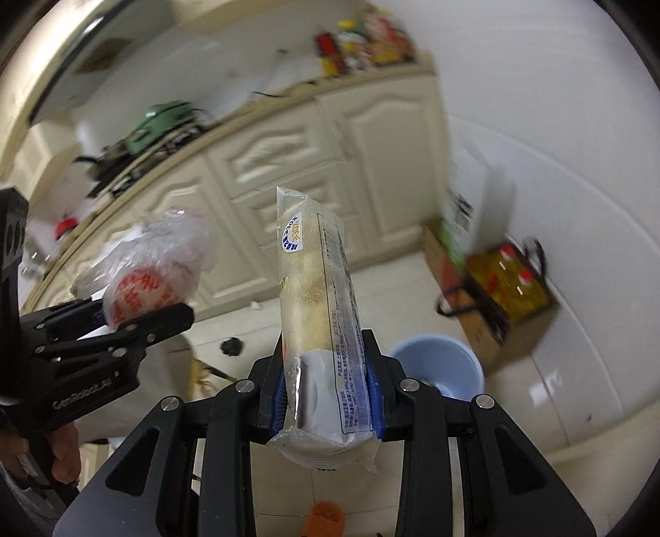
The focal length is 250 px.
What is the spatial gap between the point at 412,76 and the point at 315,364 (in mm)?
847

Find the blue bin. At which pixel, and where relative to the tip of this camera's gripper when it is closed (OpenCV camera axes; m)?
(437, 364), offset (0.294, 0.206, 0.455)

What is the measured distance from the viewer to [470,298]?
55.3 cm

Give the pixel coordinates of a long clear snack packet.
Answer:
[318,302]

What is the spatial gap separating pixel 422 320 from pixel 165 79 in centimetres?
165.6

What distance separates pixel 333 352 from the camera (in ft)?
0.286

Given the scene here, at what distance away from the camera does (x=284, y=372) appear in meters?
0.085

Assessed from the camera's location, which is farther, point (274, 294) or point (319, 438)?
point (274, 294)

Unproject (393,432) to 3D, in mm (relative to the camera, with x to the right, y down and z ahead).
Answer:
(21, 49, 64)

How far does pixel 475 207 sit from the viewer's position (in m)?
0.542

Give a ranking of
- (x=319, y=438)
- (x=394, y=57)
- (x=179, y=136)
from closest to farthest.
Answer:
(x=319, y=438)
(x=394, y=57)
(x=179, y=136)

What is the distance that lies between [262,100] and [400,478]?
1.502 meters

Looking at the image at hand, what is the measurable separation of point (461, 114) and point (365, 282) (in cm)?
75.0

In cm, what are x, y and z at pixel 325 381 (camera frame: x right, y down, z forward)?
(0.0, 3.7, 7.9)

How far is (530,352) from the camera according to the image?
22.12 inches

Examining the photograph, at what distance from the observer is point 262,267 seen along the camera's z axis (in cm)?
102.5

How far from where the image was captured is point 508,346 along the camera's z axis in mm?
489

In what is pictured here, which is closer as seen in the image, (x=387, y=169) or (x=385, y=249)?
(x=387, y=169)

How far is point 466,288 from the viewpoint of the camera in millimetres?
562
